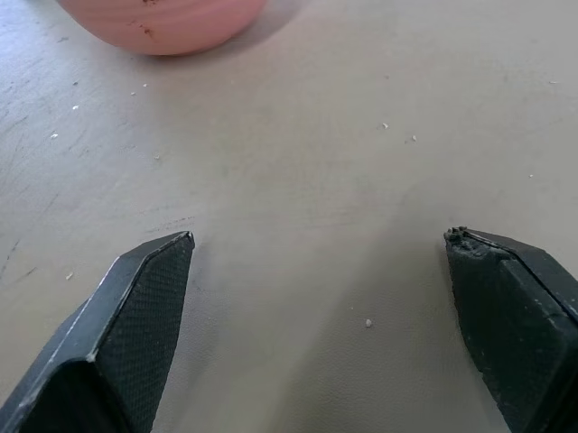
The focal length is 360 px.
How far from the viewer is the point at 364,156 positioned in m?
0.12

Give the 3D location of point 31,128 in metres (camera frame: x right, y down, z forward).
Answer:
(-0.110, -0.038, 0.153)

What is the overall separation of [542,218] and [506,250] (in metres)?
0.04

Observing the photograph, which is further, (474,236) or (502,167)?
(502,167)

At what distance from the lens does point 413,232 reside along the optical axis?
0.346 feet

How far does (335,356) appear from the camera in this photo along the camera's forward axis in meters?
0.09

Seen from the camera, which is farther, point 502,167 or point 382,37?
point 382,37

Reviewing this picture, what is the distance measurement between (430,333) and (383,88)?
0.310 ft

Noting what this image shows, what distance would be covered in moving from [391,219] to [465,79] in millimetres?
74

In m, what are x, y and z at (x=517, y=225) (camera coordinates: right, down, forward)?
(0.068, 0.003, 0.103)

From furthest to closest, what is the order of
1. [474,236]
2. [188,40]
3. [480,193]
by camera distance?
[188,40], [480,193], [474,236]

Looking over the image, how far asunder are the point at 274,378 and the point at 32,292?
77mm

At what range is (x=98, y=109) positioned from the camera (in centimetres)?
15.4

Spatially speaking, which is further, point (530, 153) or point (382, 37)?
point (382, 37)

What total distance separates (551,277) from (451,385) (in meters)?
0.04

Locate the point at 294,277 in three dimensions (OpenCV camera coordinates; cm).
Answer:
(0.3, 1.8, 10.2)

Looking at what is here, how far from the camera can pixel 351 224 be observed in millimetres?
109

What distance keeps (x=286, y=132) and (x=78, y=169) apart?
0.08 meters

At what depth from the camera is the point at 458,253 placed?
0.09 m

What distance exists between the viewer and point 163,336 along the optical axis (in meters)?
0.08

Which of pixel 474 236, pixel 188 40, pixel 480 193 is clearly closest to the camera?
pixel 474 236

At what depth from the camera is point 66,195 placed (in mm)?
128

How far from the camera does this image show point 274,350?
0.09m
